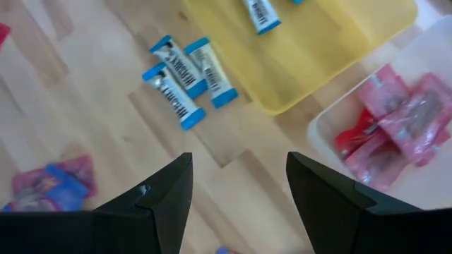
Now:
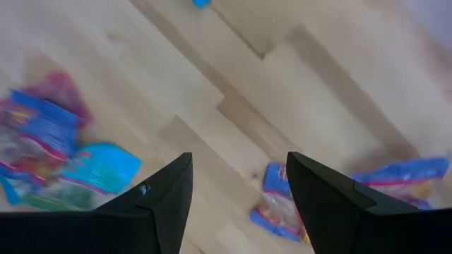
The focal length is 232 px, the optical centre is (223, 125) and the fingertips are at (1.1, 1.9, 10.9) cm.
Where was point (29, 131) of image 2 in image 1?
[49, 195]
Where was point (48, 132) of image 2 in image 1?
[63, 197]
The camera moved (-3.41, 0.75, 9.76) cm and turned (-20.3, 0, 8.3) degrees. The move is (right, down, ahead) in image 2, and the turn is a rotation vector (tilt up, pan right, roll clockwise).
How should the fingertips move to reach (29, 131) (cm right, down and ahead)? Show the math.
Same point in image 1: (49, 195)
Lens distortion: small
Without the rotation = (49, 195) rotated by (20.3, 0, -8.3) degrees = (65, 134)
Shift in x = 65 − 29 = 36 px
Pixels from centre = 65 − 223 = -158 px
Depth = (focal length × move right − pixels from centre × move ahead) / shift = (232 × (-3.41) − (-158) × 9.76) / 36 = (-791.12 − (-1542.08)) / 36 = 750.96 / 36 = 20.9 cm
Right of the camera ≈ -17.8 cm
Down from the camera ≈ 0.5 cm
Offset = (right, down, depth) − fingertips = (-17.8, 0.5, 20.9) − (1.1, 1.9, 10.9) = (-18.9, -1.4, 10.0) cm
Would closing now pinch that exact spot? no
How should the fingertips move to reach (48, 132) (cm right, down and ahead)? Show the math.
Same point in image 1: (63, 197)
Lens distortion: small
Without the rotation = (63, 197) rotated by (20.3, 0, -8.3) degrees = (78, 134)
Shift in x = 78 − 48 = 30 px
Pixels from centre = 78 − 223 = -145 px
Depth = (focal length × move right − pixels from centre × move ahead) / shift = (232 × (-3.41) − (-145) × 9.76) / 30 = (-791.12 − (-1415.2)) / 30 = 624.08 / 30 = 20.8 cm
Right of the camera ≈ -15.9 cm
Down from the camera ≈ 0.6 cm
Offset = (right, down, depth) − fingertips = (-15.9, 0.6, 20.8) − (1.1, 1.9, 10.9) = (-17.0, -1.3, 9.9) cm
Would closing now pinch that exact spot? no
